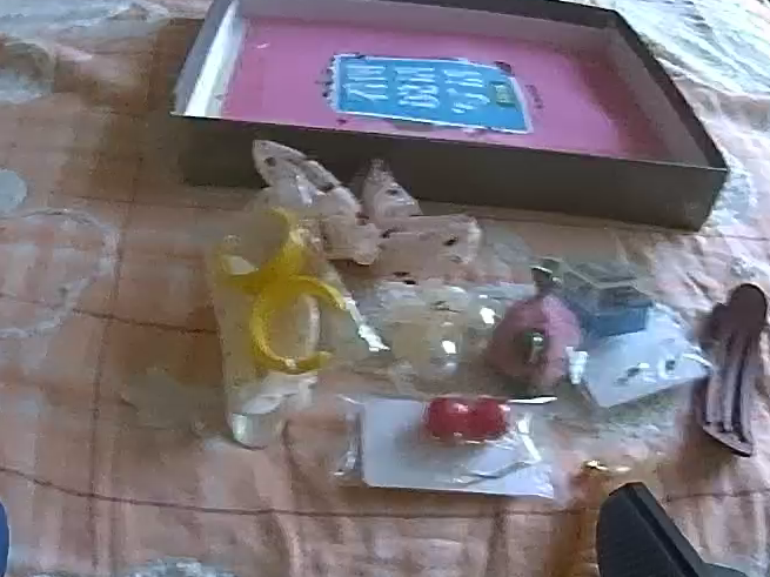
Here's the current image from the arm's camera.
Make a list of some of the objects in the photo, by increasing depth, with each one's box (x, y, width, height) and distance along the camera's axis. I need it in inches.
- yellow hair tie: [248, 275, 102, 100]; 10.6 in
- yellow hair tie: [219, 208, 90, 85]; 10.6 in
- pink plush keychain: [487, 268, 96, 126]; 11.0 in

